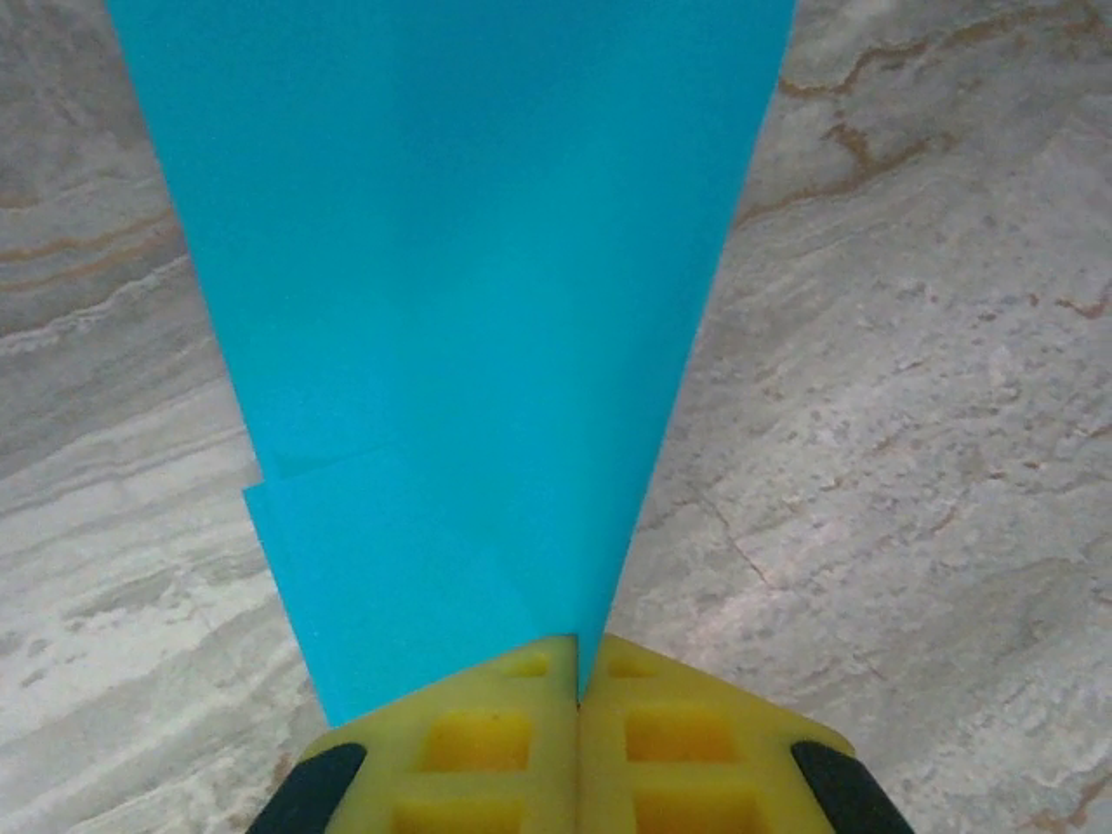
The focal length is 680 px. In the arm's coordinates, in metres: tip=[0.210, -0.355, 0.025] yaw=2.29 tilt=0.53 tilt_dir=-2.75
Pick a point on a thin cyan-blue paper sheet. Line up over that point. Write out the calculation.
Thin cyan-blue paper sheet: pixel (454, 207)
Spot straight below the gripper: (563, 656)
Offset right in the picture ≈ -0.016 m
Offset up in the picture ≈ 0.066 m
Picture right, in the arm's axes = (cos(yaw), sin(yaw)) = (cos(2.29), sin(2.29)) = (-0.659, 0.752)
Picture up, in the arm's axes = (-sin(yaw), cos(yaw)) = (-0.752, -0.659)
Move = offset right × picture right + offset up × picture up = -0.016 × (-0.659, 0.752) + 0.066 × (-0.752, -0.659) = (-0.039, -0.056) m
New position = tip + move = (0.210, -0.355) + (-0.039, -0.056) = (0.171, -0.411) m
Length of the move = √((-0.039)² + (-0.056)²) = 0.068 m
Already lined up (within 0.02 m)? 0.068 ≥ 0.02, so no
